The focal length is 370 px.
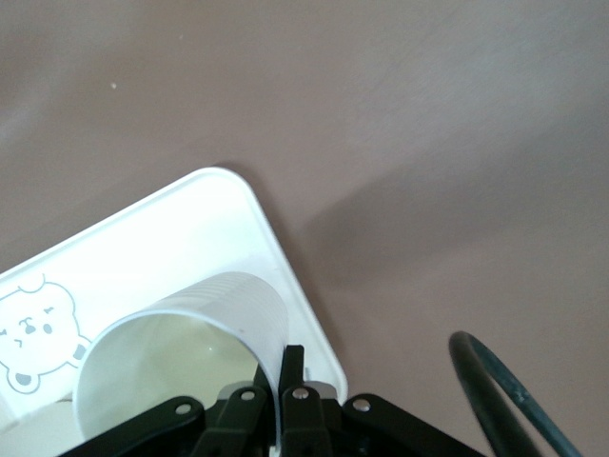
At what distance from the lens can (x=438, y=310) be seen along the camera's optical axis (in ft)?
0.923

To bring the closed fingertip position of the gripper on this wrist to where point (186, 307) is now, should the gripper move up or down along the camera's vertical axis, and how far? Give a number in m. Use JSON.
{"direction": "up", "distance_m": 0.029}

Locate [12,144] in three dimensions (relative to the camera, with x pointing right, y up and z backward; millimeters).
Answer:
(-240, 70, -297)

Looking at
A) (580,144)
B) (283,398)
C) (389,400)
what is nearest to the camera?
(283,398)

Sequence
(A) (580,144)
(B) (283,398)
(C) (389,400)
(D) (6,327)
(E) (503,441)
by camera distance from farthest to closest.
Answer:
(D) (6,327) → (C) (389,400) → (A) (580,144) → (B) (283,398) → (E) (503,441)

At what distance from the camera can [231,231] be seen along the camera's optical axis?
286 mm

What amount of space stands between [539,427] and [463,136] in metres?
0.218

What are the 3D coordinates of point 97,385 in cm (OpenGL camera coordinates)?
(-8.1, -6.0, -14.2)

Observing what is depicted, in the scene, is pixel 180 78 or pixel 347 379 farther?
pixel 347 379

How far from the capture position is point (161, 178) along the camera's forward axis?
0.289m

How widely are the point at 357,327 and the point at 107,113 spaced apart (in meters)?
0.257

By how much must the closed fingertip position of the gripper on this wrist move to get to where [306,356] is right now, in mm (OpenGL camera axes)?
(11, -42, -131)

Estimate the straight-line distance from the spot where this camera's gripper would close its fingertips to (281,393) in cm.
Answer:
3.7

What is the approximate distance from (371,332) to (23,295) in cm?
29.9

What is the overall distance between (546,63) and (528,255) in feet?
0.439

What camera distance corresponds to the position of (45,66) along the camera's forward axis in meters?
0.285

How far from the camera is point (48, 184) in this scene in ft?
0.982

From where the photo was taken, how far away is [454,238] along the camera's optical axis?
0.272 meters

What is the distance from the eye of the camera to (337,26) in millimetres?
259

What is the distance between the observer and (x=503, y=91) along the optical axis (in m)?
0.254

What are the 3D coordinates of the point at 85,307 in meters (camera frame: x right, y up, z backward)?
(-0.190, -0.067, -0.312)

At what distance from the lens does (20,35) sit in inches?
11.15

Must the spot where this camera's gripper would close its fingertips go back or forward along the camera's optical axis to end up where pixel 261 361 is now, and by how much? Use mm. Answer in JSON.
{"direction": "back", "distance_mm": 35}

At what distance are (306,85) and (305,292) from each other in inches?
6.15

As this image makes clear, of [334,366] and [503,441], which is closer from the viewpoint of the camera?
[503,441]

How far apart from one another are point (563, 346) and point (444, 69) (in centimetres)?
22.3

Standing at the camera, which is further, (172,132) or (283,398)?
(172,132)
